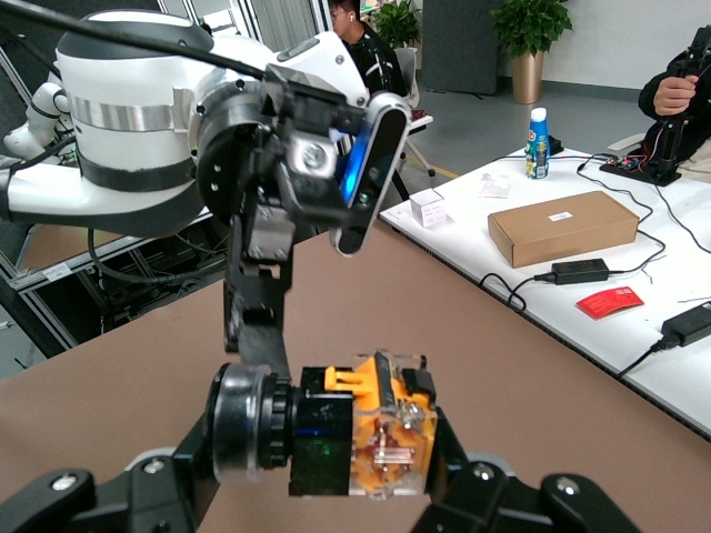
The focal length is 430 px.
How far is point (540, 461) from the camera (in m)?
0.642
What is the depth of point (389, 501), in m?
0.643
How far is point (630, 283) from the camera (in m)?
0.908
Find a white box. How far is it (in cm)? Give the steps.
Position in the image: (426, 202)
Edges: (412, 214), (444, 201)
Span in pixels = √((444 − 412)² + (214 − 201)²) = 35 px
Actual span ≈ 10.2 cm
Depth = focal length × actual span / span in pixels = 430 × 10.2 / 35 = 125.3 cm
